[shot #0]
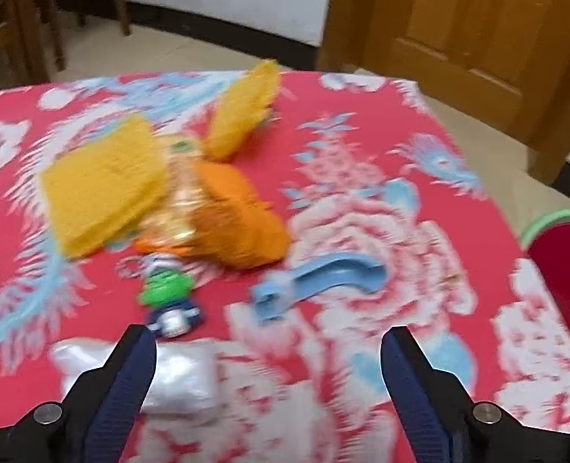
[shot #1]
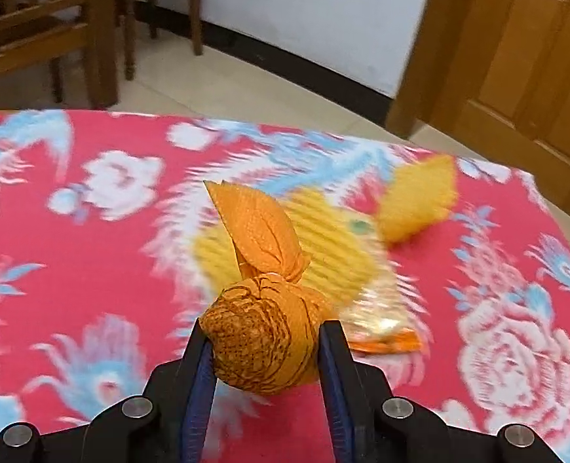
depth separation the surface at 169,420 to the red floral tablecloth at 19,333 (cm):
10.6
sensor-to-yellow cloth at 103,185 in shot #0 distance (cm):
22.0
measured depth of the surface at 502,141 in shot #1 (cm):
141.3
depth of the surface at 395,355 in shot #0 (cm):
10.3
